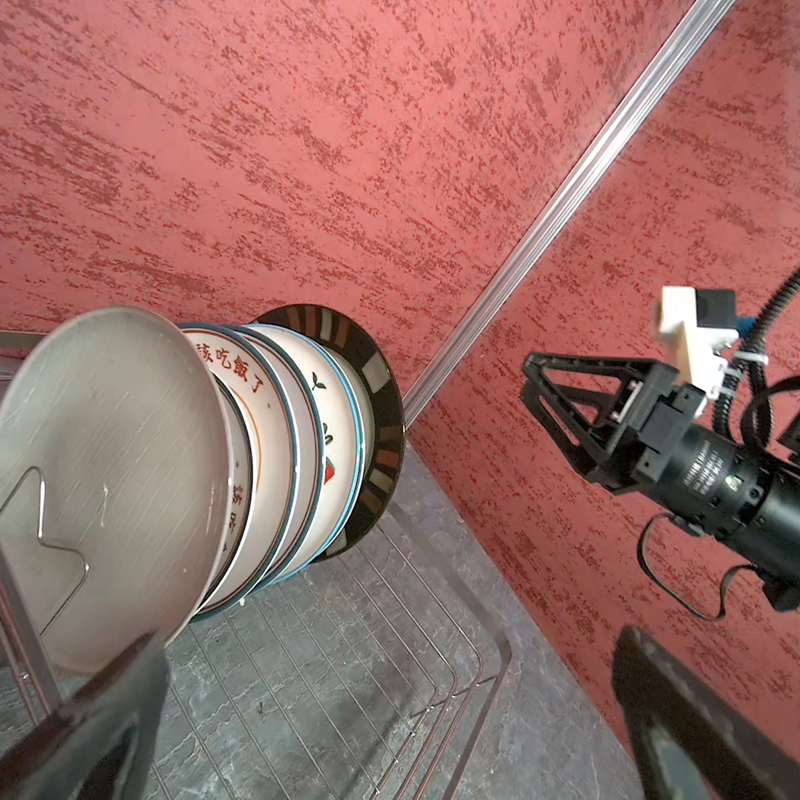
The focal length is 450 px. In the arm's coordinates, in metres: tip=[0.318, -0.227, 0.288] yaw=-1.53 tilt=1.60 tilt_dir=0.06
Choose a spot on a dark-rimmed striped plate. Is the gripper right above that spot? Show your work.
Dark-rimmed striped plate: at (383, 444)
Spot straight below the gripper: below the picture
Gap right in the picture ≈ 0.062 m
Gap up in the picture ≈ 0.275 m
Picture right, in the arm's axes = (cos(yaw), sin(yaw)) = (cos(-1.53), sin(-1.53)) = (0.041, -0.999)
Picture up, in the arm's axes = (-sin(yaw), cos(yaw)) = (0.999, 0.041)
Move = gap right · picture right + gap up · picture up = 0.062 · (0.041, -0.999) + 0.275 · (0.999, 0.041) = (0.277, -0.051) m
Goal = tip + move = (0.318, -0.227) + (0.277, -0.051) = (0.595, -0.278) m
Length of the move = √(0.277² + (-0.051)²) = 0.282 m
Lined up (within 0.02 m)? 0.282 ≥ 0.02, so no
